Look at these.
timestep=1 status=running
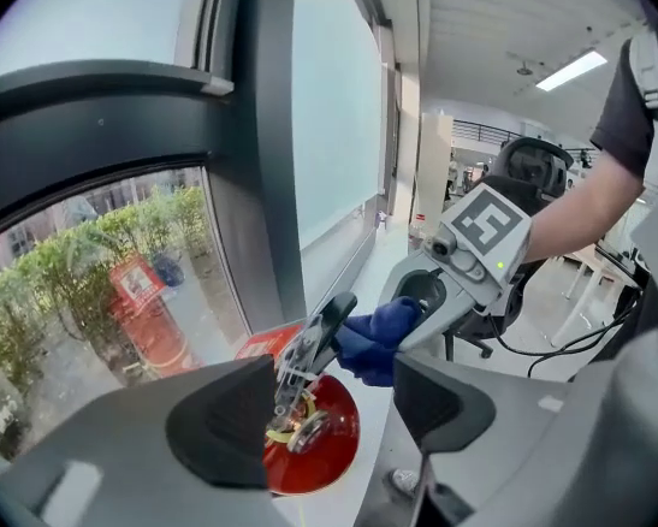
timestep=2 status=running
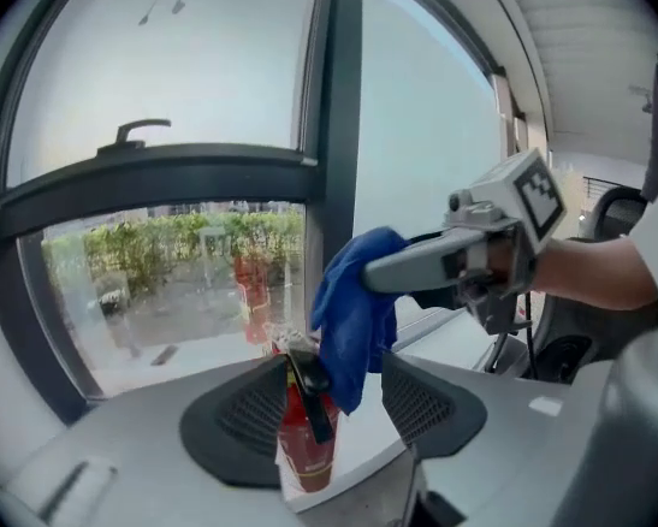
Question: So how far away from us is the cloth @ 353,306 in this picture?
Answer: around 0.137 metres

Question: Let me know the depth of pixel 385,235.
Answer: around 0.151 metres

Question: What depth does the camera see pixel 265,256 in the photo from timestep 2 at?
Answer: around 0.496 metres

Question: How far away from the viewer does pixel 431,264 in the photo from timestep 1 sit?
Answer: around 0.197 metres

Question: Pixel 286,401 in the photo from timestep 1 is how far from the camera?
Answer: around 0.107 metres

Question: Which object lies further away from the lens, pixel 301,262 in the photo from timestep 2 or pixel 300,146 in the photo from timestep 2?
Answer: pixel 301,262 in the photo from timestep 2

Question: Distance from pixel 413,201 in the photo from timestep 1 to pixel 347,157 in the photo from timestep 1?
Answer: around 2.030 metres

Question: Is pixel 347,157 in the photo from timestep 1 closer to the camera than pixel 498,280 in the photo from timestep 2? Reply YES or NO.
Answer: NO

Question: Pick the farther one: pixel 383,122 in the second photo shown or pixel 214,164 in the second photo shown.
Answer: pixel 383,122 in the second photo shown

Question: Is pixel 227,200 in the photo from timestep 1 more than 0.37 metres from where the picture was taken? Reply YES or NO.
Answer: NO

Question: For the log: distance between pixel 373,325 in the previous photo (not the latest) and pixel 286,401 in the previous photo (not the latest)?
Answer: around 0.116 metres

